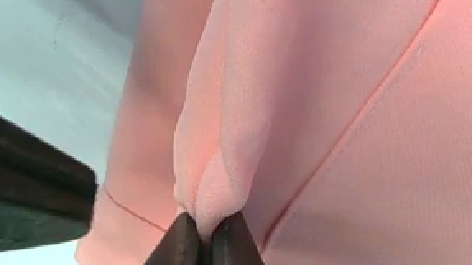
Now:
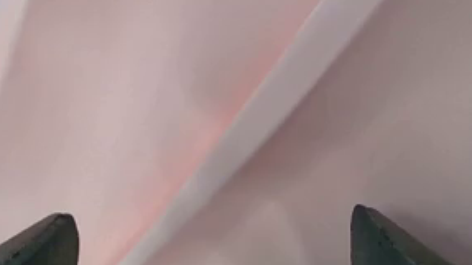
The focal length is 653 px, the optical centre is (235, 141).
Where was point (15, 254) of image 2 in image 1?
on the gripper
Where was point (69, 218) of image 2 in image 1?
on the gripper
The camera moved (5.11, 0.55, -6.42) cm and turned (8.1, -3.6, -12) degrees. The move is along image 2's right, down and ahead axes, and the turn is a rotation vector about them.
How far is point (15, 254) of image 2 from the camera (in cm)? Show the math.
In image 1: it moves with the camera, so can't triangulate
Estimated depth ≈ 11.3 cm
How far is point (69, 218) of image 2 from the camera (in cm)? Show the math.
In image 1: it moves with the camera, so can't triangulate
Estimated depth ≈ 14.3 cm
